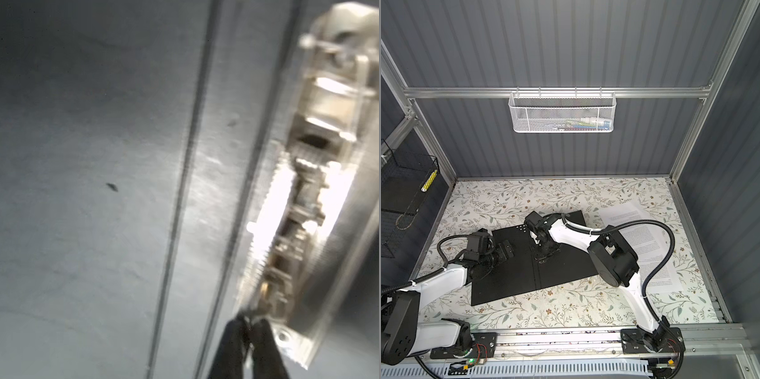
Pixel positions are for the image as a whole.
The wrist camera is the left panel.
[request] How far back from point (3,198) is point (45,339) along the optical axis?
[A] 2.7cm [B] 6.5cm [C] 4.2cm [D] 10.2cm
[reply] [A] 2.7cm
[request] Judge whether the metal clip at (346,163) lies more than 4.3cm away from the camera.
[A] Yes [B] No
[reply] [A] Yes
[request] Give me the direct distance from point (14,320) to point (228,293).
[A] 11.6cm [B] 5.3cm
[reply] [A] 11.6cm
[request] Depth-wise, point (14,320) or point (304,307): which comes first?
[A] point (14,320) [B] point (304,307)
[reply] [B] point (304,307)
